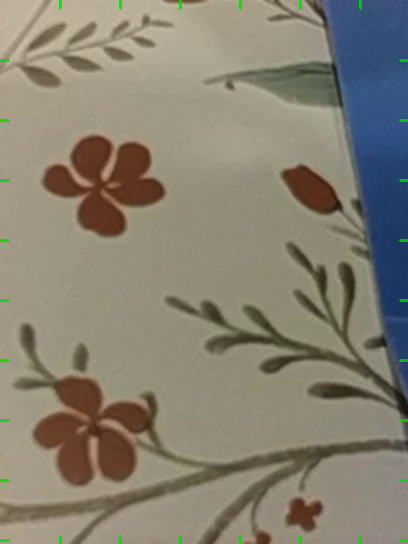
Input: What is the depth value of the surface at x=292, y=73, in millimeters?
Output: 114 millimeters
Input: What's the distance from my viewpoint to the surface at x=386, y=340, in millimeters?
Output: 88 millimeters
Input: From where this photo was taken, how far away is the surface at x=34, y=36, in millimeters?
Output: 113 millimeters
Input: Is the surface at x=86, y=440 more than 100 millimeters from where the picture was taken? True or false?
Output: false
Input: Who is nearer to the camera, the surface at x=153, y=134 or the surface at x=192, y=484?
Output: the surface at x=192, y=484
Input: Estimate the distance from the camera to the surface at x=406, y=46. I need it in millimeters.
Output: 121 millimeters
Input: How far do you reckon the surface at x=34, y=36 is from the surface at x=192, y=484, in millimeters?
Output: 78 millimeters
